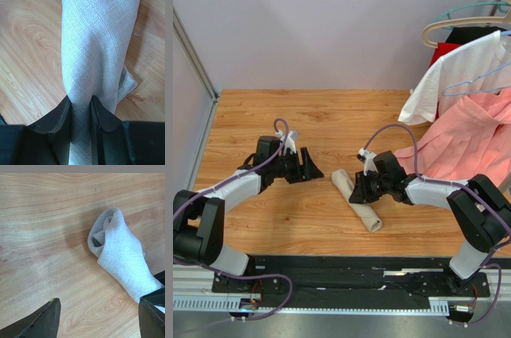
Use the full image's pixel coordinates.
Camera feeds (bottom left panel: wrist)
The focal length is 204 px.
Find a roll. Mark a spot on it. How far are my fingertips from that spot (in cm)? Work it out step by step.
Where the fingertips would meet: pixel (99, 304), depth ≈ 14.9 cm
Roll: pixel (122, 255), depth ≈ 22.0 cm
Forward = object depth - fingertip depth = 22.0 - 14.9 = 7.1 cm
Right of the fingertips ≈ 2.4 cm
Down from the fingertips ≈ -4.4 cm
Straight-line distance = √(forward² + right² + down²) = √(7.1² + 2.4² + (-4.4)²) = 8.7 cm
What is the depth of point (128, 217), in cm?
27.1
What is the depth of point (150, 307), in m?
0.127
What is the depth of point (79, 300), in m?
0.238
